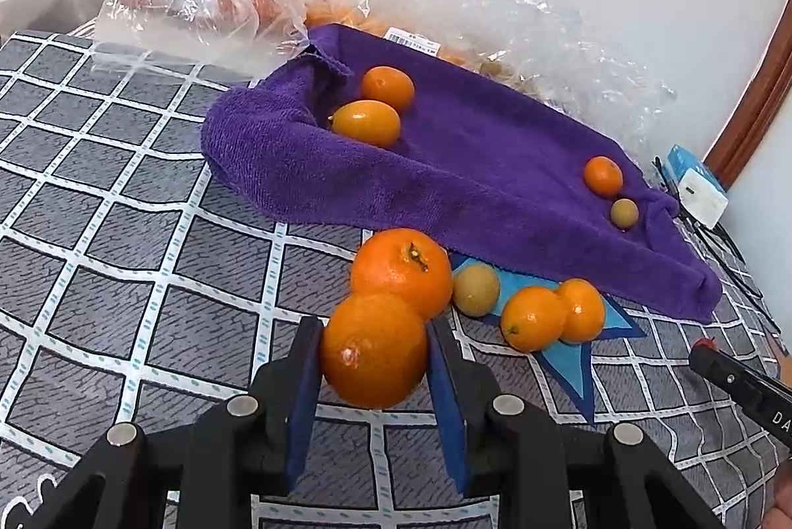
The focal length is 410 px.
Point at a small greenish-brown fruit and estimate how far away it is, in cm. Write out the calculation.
Pixel: (475, 288)
Opposite edges: (476, 263), (476, 318)
Size in pixels = 318 − 263 = 55 px
Real size ≈ 2.6 cm
Depth = focal length × real size ÷ size in pixels = 410 × 2.6 ÷ 55 = 19.4 cm
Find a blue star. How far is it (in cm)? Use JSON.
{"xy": [584, 360], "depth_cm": 18.8}
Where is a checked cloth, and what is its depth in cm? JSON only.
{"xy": [50, 243], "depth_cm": 13.0}
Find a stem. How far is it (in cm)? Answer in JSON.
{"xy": [415, 253], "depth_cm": 15.4}
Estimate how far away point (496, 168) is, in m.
0.295
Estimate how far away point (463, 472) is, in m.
0.066
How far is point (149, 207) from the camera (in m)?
0.164
